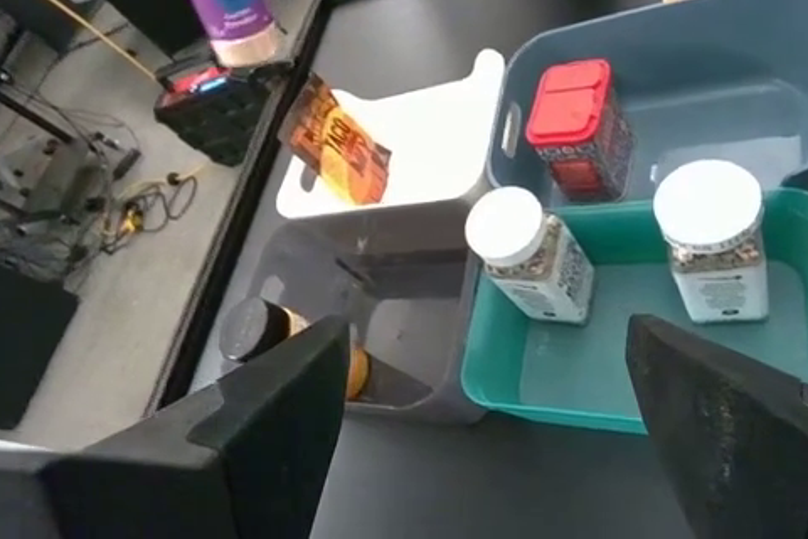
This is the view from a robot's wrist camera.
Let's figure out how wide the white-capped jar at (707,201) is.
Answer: 4.2 centimeters
